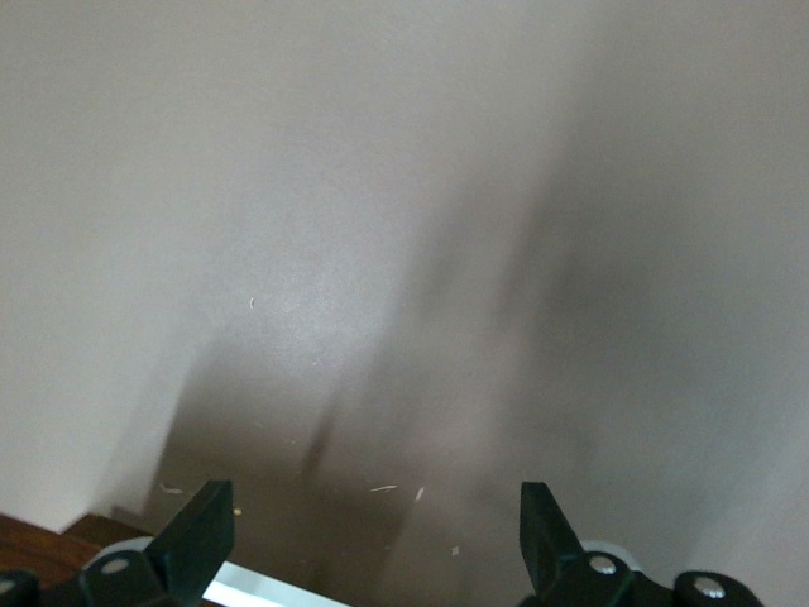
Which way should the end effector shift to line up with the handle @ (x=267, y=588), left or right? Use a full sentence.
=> For alignment with the handle @ (x=267, y=588), the direction of travel is left.
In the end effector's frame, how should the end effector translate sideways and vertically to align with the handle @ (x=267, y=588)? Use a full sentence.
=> To line the gripper up with the handle @ (x=267, y=588) in its own frame, it should move 3.2 inches left and 5.3 inches down.
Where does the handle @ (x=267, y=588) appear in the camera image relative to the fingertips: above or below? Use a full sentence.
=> In the camera image, the handle @ (x=267, y=588) is below the fingertips.
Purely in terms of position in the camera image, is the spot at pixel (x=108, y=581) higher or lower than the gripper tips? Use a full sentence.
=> In the camera image, the spot at pixel (x=108, y=581) appears lower than the gripper tips.
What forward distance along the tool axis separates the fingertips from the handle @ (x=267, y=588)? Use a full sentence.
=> For the fingertips to be even with the handle @ (x=267, y=588), the arm must advance 5.6 inches.
